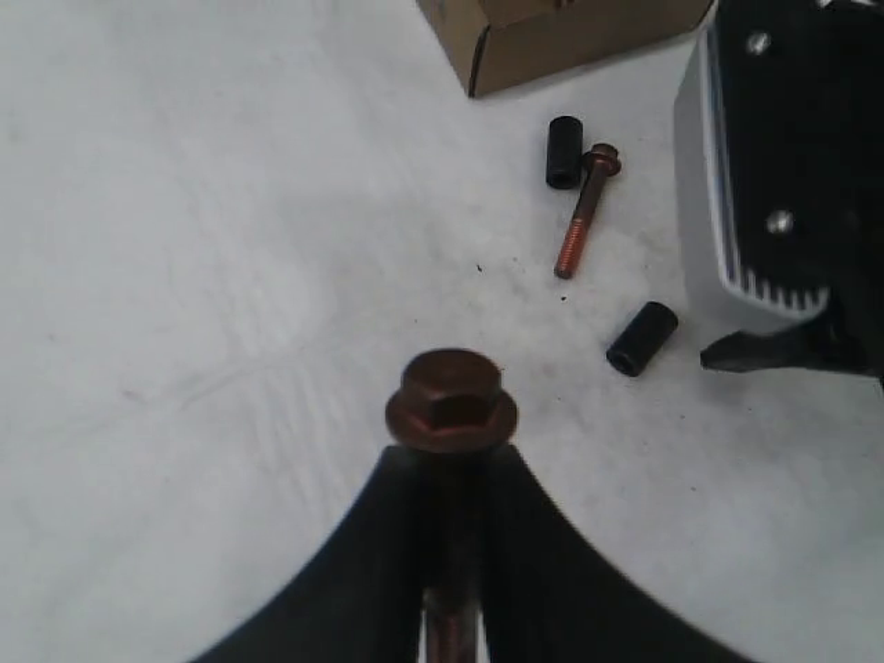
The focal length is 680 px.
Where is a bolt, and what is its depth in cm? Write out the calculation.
Position in the image: (602, 159)
Opposite edges: (553, 272), (609, 146)
Size in pixels = sqrt((609 - 553)**2 + (272 - 146)**2) = 138 px
Real size ~ 7.1 cm
Depth = focal length * real size / size in pixels = 680 * 7.1 / 138 = 35.0 cm
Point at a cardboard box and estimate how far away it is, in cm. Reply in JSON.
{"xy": [502, 44], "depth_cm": 33.8}
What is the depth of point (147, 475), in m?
0.285
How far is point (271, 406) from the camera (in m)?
0.300
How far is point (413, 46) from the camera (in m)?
0.379
